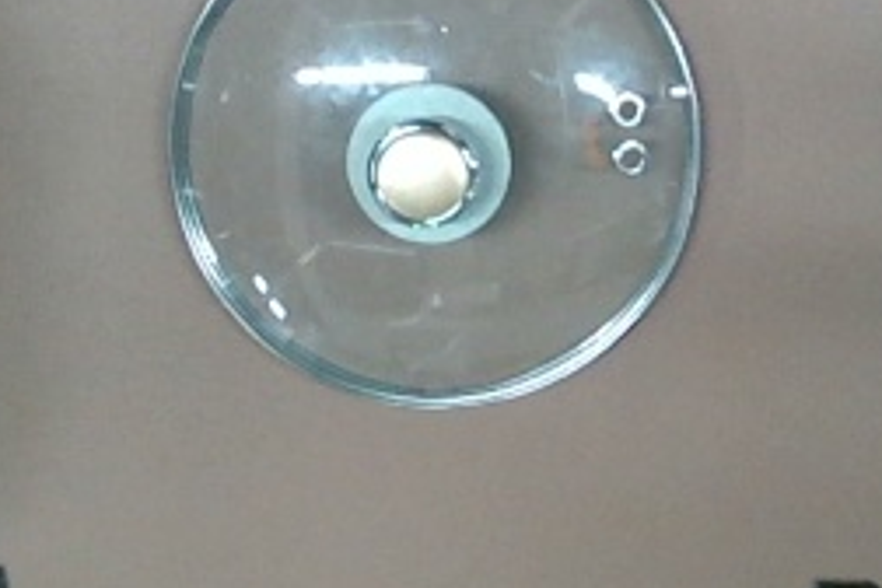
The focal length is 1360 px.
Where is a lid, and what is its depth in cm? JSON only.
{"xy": [435, 141], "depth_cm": 55.8}
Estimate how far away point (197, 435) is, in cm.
64.8
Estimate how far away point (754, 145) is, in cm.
61.2
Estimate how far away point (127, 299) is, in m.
0.637
